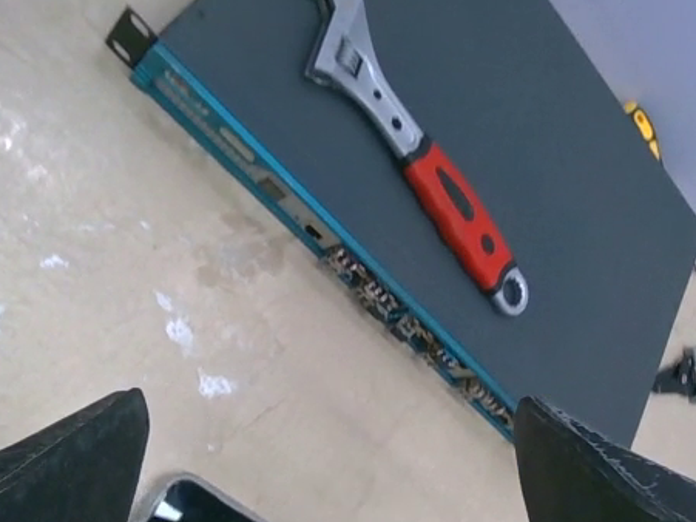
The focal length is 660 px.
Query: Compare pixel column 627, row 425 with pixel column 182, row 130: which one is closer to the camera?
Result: pixel column 182, row 130
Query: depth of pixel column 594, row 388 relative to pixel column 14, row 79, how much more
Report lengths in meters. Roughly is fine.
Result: 0.15
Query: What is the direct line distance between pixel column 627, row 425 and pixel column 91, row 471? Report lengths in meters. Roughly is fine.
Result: 0.48
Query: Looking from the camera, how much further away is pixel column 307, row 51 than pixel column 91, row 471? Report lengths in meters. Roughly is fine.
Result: 0.27
